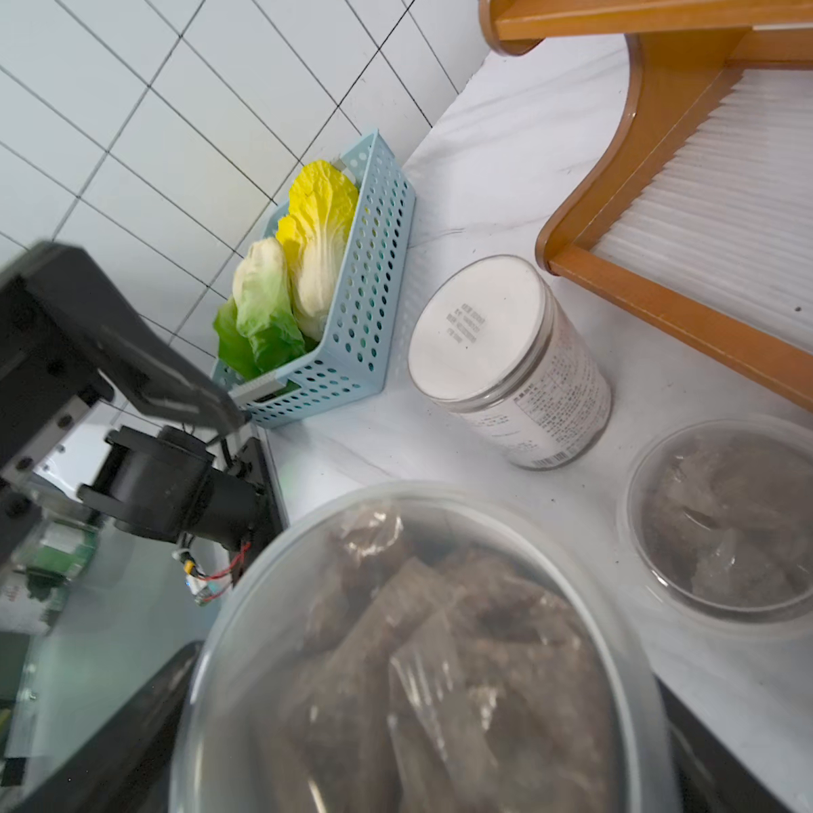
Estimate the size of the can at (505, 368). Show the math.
Physical size ≈ 12.4 cm
Edges: (443, 284), (572, 458)
Apparent size = √((572 - 443)² + (458 - 284)²) = 217 px
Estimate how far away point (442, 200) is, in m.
0.519
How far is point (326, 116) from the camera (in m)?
0.595
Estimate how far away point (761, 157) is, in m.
0.290
